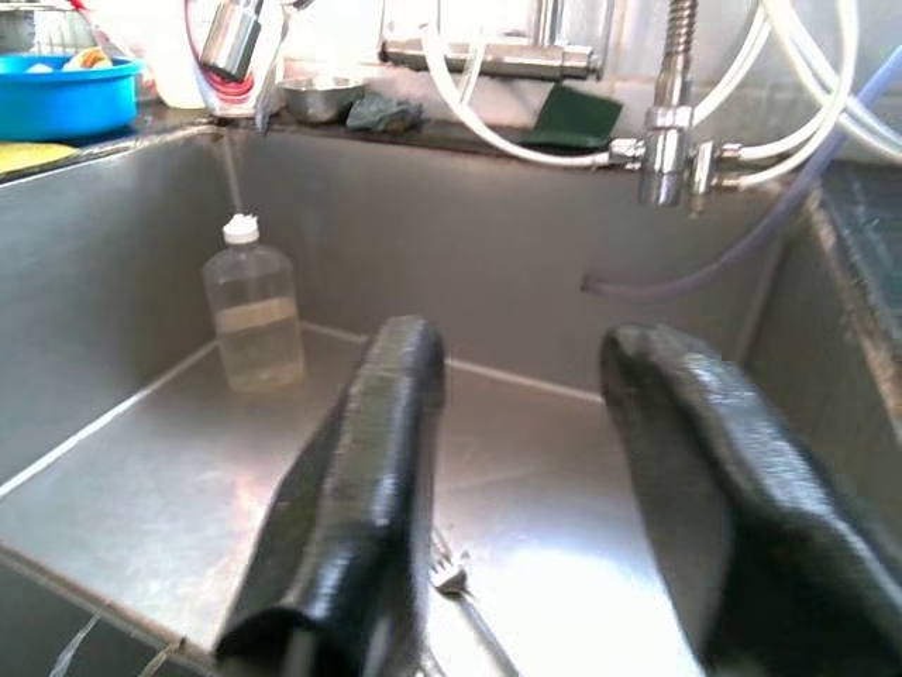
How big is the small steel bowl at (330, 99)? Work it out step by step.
Physical span ≈ 7.1 cm
Edges: (285, 99), (358, 99)
Apparent span = 358 - 285 = 73 px
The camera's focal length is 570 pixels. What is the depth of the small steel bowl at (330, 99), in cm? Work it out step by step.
Distance from the camera = focal length * physical span / apparent span = 570 * 7.1 / 73 = 55.4 cm
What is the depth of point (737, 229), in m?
0.406
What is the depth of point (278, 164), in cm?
55.3
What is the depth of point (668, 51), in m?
0.293
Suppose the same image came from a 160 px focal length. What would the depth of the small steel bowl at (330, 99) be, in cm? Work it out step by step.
Distance from the camera = focal length * physical span / apparent span = 160 * 7.1 / 73 = 15.6 cm
